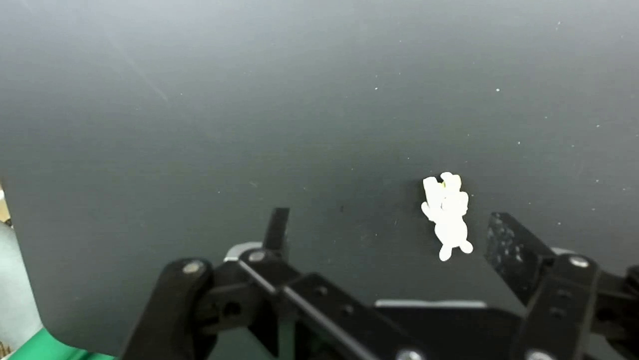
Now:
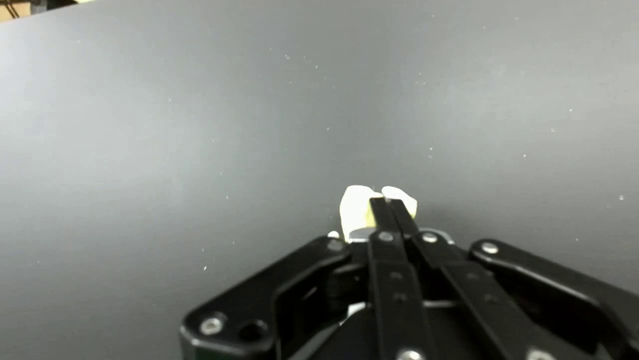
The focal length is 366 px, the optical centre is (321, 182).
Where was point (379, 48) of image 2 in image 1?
out of view
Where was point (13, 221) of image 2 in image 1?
[231, 42]
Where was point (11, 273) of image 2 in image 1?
[231, 79]
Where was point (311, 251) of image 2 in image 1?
on the gripper
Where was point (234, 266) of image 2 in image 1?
[398, 91]
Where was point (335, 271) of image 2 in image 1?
on the gripper
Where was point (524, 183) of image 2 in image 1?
[615, 55]
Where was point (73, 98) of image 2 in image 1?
out of view
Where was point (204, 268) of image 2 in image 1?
[377, 90]
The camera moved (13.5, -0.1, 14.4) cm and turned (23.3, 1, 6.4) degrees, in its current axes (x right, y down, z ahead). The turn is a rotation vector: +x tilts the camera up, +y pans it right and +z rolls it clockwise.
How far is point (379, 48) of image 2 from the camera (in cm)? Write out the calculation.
Same point in image 1: out of view, so can't triangulate
Depth by eye ~ 24.6 cm
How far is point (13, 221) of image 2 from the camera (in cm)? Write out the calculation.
Same point in image 1: (231, 42)
Lens distortion: small
Corrected for the turn = (231, 42) rotated by (-23.3, -1, -6.4) degrees = (224, 207)
Parallax in x = 224 - 13 = 211 px
Pixels from centre = 224 - 321 = -97 px
Depth = (focal length * move right - pixels from centre * move ahead) / parallax = (366 * 13.5 - (-97) * 14.4) / 211 = (4941 - (-1396.8)) / 211 = 6337.8 / 211 = 30.0 cm
